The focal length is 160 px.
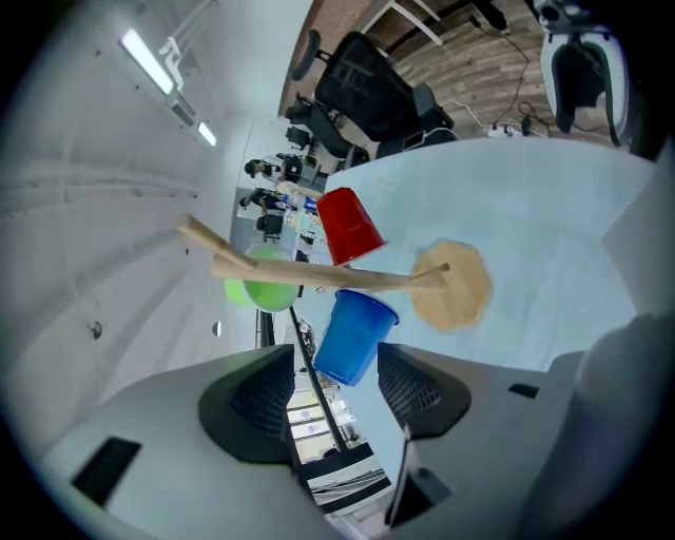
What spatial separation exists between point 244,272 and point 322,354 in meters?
0.10

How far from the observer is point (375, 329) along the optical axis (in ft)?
0.43

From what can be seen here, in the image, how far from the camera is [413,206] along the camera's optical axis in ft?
1.13

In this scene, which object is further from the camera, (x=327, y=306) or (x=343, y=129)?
(x=343, y=129)

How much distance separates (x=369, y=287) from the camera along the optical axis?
170 mm

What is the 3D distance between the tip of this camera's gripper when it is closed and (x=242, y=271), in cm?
9.4

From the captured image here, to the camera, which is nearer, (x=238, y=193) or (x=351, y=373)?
(x=351, y=373)

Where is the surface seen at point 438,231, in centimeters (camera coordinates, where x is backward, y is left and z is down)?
(-28.7, -20.8, -7.2)

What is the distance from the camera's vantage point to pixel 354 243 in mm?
157

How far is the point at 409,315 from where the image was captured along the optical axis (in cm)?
32.8

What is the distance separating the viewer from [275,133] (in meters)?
4.14

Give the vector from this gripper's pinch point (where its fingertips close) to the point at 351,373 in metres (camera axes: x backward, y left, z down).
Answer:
(-0.014, -0.006, 0.041)

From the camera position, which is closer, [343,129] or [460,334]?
[460,334]

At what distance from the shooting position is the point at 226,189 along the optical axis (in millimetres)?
4201

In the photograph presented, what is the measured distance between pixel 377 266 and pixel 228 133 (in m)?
6.34

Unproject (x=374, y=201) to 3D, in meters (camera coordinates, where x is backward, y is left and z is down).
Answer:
(-0.481, -0.126, -0.208)

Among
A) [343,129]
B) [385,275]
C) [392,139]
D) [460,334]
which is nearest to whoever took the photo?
[385,275]

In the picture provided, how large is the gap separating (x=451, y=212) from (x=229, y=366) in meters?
0.37

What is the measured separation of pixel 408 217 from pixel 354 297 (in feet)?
1.02

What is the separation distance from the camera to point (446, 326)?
0.24 m

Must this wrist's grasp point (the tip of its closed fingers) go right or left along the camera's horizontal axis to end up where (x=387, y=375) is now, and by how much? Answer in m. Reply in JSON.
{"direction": "right", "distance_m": 0.022}

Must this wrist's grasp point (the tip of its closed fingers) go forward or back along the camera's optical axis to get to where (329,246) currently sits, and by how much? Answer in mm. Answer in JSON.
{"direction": "forward", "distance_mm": 65}

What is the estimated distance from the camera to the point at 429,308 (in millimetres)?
278

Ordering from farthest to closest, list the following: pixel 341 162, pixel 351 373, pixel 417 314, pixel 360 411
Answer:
1. pixel 341 162
2. pixel 360 411
3. pixel 417 314
4. pixel 351 373

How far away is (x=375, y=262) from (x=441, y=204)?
0.23m

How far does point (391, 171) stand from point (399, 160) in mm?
38

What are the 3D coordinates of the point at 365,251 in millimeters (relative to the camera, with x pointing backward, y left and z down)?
(-154, -29, -15)
